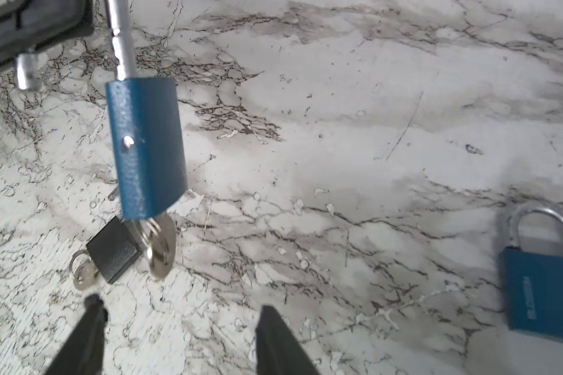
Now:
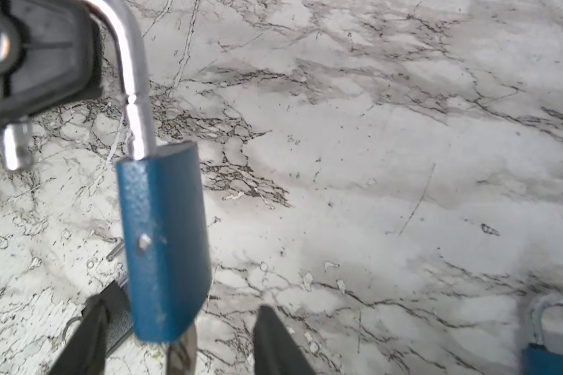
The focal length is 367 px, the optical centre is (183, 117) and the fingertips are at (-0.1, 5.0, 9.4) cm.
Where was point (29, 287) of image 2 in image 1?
[36, 229]
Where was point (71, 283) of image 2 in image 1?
[76, 223]
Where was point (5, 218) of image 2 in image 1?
[11, 169]
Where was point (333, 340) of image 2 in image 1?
[322, 256]
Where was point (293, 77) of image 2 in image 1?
[285, 19]
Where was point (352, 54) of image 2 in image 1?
out of view
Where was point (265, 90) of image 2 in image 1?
[258, 34]
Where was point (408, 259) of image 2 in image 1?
[394, 181]
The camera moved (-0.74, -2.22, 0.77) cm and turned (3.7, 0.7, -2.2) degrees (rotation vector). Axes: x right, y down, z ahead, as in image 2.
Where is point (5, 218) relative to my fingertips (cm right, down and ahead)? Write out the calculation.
Match in image 1: (11, 169)
Lens distortion: small, but non-square pixels can throw off triangulation
Estimated depth ≈ 30.5 cm
Right of the camera ≈ -14.8 cm
Down from the camera ≈ 7.9 cm
Offset = (right, down, depth) - fingertips = (-14.8, 7.9, 30.5) - (-0.1, 5.0, 9.4) = (-14.7, 2.9, 21.1) cm
Would the fingertips close on that exact spot? no
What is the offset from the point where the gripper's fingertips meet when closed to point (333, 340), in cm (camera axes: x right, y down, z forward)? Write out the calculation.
Match in image 1: (322, 256)
Lens distortion: small, but non-square pixels can throw off triangulation
Estimated depth ≈ 20.3 cm
Right of the camera ≈ 8.4 cm
Down from the camera ≈ 11.6 cm
Offset = (right, down, depth) - fingertips = (8.4, 11.6, 20.3) - (-0.1, 5.0, 9.4) = (8.5, 6.6, 10.9) cm
Would the fingertips close on that exact spot? no
